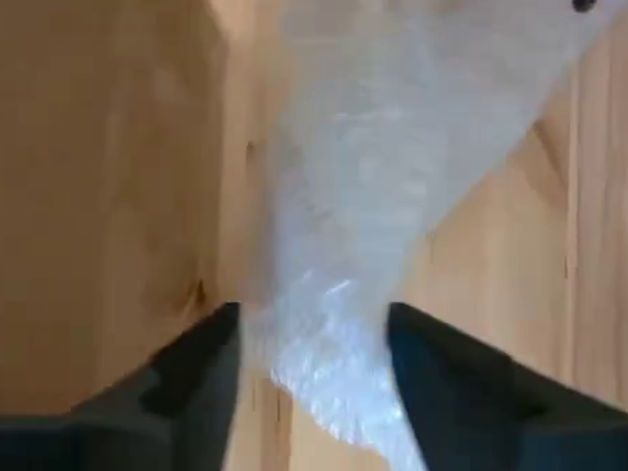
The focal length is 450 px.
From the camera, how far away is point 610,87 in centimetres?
34.6

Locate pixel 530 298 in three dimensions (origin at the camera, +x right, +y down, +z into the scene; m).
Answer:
(0.155, 0.046, 0.336)

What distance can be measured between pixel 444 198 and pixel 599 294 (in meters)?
0.13

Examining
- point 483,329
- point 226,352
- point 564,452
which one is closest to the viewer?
point 564,452

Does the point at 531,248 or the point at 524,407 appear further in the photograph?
the point at 531,248

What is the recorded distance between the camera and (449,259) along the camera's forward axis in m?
0.34

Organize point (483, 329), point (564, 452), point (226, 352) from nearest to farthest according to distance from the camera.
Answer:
point (564, 452), point (226, 352), point (483, 329)

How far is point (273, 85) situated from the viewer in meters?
0.35

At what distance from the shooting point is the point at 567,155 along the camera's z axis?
1.122ft

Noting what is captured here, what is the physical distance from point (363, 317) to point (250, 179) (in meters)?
0.14

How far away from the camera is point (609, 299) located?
0.34 m

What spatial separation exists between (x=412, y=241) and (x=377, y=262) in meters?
0.03

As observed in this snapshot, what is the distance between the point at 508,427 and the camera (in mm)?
63

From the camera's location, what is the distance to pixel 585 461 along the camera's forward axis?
51 mm

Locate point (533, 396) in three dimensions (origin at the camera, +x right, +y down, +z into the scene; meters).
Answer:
(0.030, 0.023, 0.065)

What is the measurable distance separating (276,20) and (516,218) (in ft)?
0.78

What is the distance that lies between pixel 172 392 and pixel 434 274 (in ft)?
0.98

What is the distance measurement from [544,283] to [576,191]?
0.07 meters

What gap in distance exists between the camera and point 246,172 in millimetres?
347

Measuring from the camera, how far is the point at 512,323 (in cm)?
33.4

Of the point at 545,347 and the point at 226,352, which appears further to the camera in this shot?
the point at 545,347

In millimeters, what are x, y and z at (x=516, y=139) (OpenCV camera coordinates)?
(146, -70, 340)
